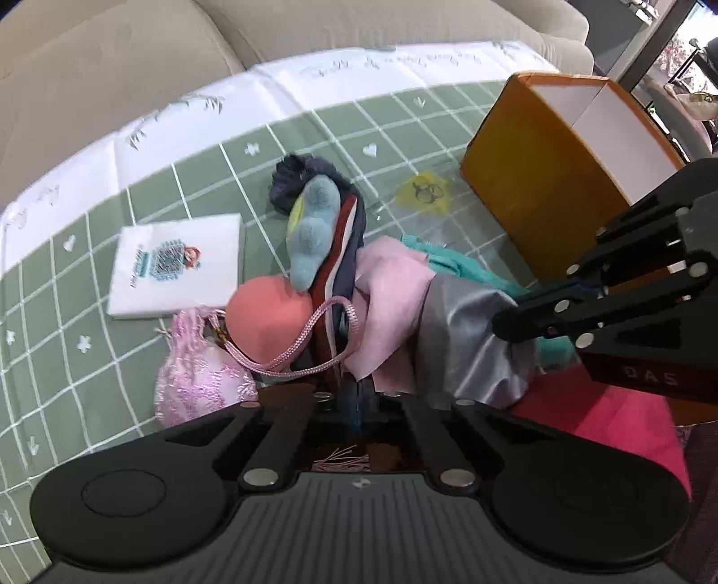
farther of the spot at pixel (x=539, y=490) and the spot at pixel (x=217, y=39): spot at pixel (x=217, y=39)
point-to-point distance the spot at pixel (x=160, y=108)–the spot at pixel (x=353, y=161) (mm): 233
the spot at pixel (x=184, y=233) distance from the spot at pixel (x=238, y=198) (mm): 54
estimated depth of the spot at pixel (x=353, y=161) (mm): 267
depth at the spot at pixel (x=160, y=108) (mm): 276
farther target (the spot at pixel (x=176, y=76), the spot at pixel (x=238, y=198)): spot at pixel (x=176, y=76)
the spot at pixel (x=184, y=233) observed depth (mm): 206
